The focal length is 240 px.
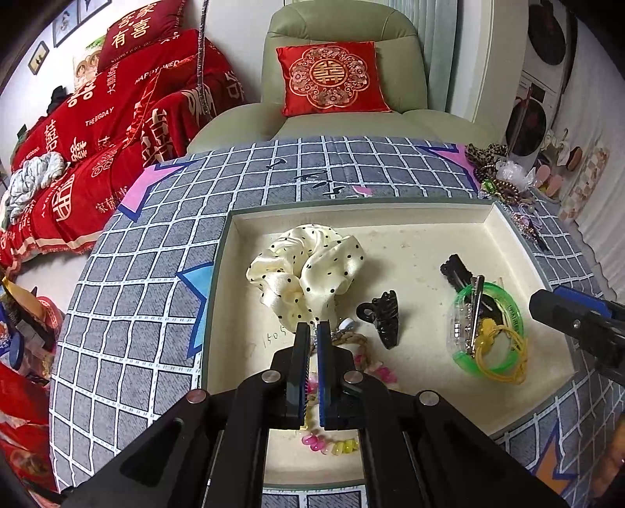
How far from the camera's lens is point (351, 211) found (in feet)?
0.716

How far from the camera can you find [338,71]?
27.28 inches

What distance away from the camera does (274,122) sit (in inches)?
27.19

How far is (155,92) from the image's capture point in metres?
0.559

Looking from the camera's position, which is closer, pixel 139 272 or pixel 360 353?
pixel 360 353

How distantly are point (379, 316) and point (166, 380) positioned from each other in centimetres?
16.9

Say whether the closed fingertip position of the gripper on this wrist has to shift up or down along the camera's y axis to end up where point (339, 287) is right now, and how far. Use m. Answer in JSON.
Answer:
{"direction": "up", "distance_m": 0.022}

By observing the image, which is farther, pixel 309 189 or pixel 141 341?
pixel 309 189

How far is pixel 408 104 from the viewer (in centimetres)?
84.3

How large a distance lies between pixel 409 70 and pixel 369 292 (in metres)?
1.155

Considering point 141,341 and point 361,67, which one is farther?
point 361,67

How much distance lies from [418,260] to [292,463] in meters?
0.194

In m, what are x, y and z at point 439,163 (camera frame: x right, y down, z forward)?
(0.201, -0.169, 0.327)

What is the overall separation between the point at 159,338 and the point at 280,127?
2.469 ft

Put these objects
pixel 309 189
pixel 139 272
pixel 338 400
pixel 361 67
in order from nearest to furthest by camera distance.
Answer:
pixel 338 400 → pixel 139 272 → pixel 309 189 → pixel 361 67

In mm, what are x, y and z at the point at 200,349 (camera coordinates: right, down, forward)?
(-90, 64, 166)

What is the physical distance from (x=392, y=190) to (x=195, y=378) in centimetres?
28.2

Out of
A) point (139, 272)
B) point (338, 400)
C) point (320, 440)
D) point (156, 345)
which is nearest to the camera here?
point (338, 400)

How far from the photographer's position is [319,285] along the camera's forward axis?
151 mm

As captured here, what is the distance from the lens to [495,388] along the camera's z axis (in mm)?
132

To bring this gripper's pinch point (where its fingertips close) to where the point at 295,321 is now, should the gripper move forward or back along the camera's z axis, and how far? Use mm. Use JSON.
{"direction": "forward", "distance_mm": 19}

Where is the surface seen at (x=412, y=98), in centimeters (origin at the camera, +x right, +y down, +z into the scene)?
(44.0, -76.7, 83.0)

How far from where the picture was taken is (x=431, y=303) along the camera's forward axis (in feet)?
0.592

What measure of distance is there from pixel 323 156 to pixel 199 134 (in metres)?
0.484

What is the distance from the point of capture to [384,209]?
21.9cm

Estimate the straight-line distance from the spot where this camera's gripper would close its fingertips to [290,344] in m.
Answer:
0.044

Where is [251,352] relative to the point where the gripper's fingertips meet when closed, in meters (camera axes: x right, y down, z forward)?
(-0.045, 0.026, 0.031)
